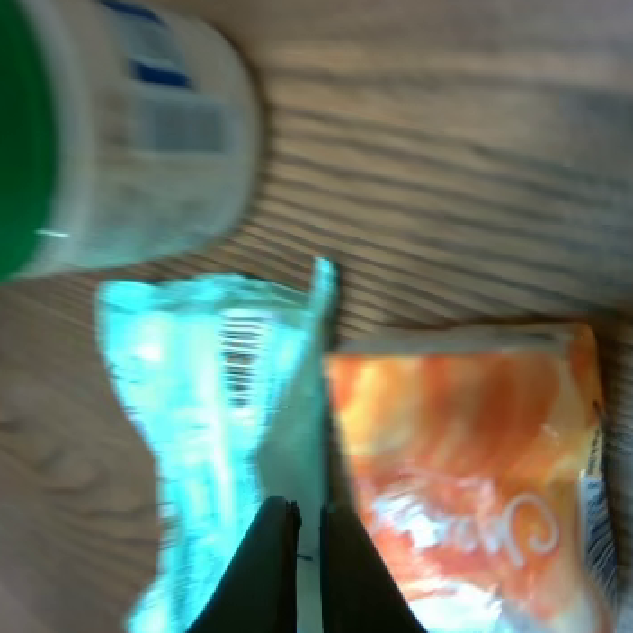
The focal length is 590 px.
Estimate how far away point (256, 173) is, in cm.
15.8
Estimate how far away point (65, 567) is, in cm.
28.0
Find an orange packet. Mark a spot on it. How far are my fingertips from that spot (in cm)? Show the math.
Where the fingertips would meet: pixel (322, 530), depth ≈ 9.5 cm
Orange packet: pixel (466, 401), depth ≈ 11.2 cm
Forward = object depth - fingertip depth = 11.2 - 9.5 = 1.7 cm
Right of the fingertips ≈ 2.8 cm
Down from the fingertips ≈ -1.8 cm
Distance = √(forward² + right² + down²) = √(1.7² + 2.8² + (-1.8)²) = 3.7 cm
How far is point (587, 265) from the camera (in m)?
0.120
